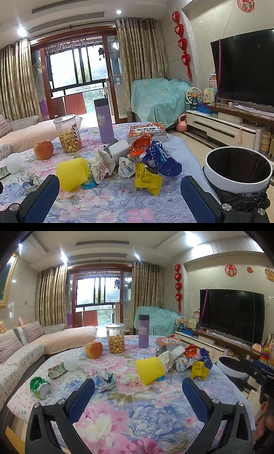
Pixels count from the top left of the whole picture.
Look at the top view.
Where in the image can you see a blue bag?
(161, 158)

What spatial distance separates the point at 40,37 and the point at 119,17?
1505 millimetres

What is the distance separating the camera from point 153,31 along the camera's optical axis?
2565mm

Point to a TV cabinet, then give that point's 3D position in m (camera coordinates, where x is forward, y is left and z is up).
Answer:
(242, 132), at (1.057, -0.943, -0.138)

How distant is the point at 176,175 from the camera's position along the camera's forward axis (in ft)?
0.96

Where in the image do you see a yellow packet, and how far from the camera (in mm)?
[147,179], 273 mm

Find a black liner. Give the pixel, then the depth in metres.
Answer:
[237, 173], 0.324 metres

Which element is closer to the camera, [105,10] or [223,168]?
[223,168]

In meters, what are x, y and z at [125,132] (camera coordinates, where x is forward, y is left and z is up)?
(0.670, 0.052, -0.095)

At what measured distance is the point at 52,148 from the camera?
1.676ft

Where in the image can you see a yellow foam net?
[71, 174]

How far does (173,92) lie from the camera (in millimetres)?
2064

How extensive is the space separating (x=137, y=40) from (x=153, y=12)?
2.136ft

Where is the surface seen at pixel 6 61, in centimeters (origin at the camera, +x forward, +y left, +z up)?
(178.5, 227.8, 104.7)

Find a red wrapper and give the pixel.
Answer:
(140,145)

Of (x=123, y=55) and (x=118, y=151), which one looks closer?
(x=118, y=151)

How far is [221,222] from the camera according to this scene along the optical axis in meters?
0.05

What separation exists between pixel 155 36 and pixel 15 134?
9.321ft

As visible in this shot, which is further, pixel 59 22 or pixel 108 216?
pixel 59 22

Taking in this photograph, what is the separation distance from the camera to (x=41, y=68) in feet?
7.33

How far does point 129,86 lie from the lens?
103.35 inches

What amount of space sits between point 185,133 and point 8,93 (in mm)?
2941

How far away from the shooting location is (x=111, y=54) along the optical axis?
2672mm
